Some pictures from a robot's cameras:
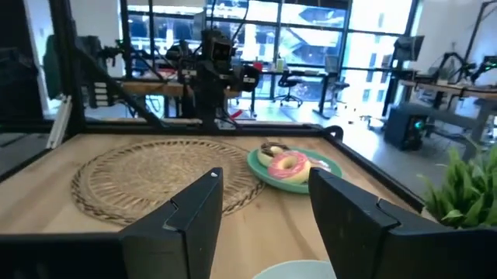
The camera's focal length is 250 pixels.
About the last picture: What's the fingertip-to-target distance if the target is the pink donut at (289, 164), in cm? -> 40.2 cm.
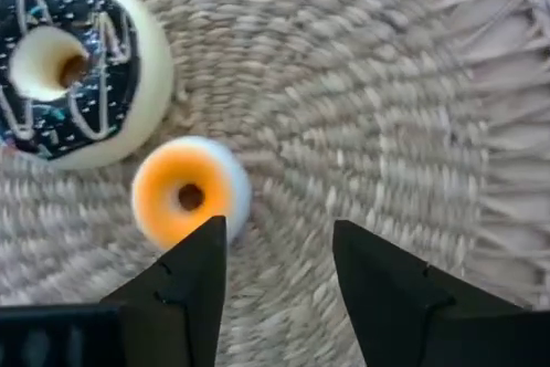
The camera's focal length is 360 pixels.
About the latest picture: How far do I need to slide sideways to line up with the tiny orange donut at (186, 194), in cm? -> 3.9 cm to the left.
